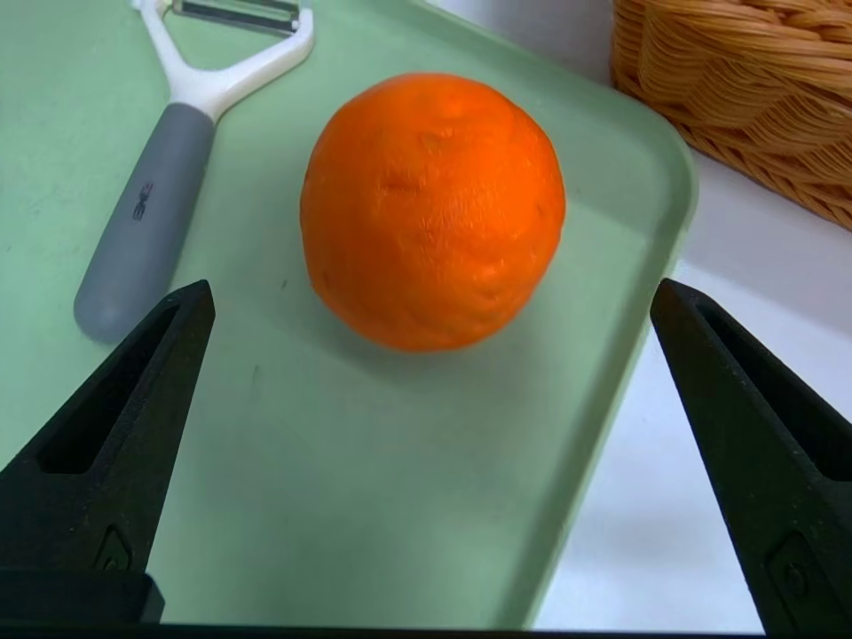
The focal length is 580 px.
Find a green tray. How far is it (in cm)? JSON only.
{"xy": [382, 471], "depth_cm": 18.4}
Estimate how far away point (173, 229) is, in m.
0.187
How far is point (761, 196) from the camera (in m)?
0.221
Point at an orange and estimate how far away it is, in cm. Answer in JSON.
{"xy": [433, 192], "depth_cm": 13.1}
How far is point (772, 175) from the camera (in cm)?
21.4
